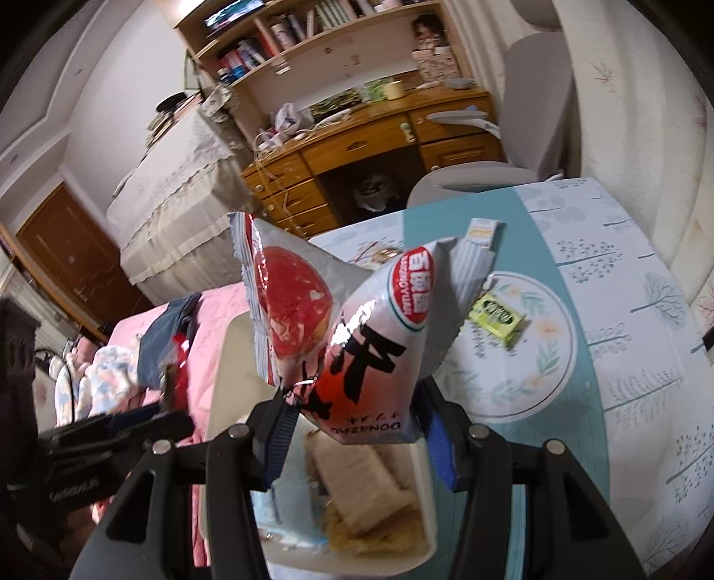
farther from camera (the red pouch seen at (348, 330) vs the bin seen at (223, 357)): bin
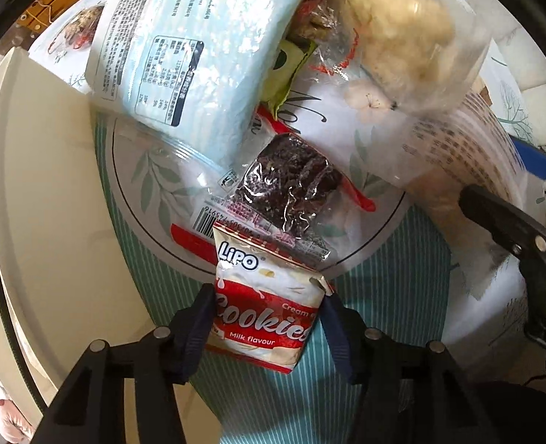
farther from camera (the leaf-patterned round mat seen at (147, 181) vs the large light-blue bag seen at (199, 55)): leaf-patterned round mat
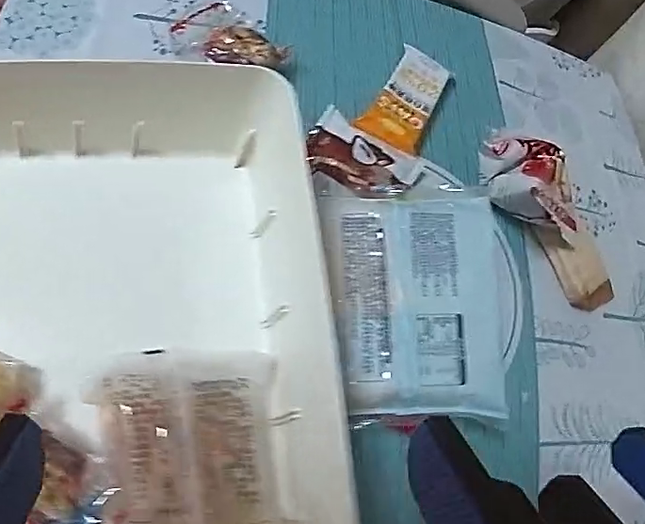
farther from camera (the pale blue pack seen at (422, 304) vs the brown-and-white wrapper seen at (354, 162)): brown-and-white wrapper
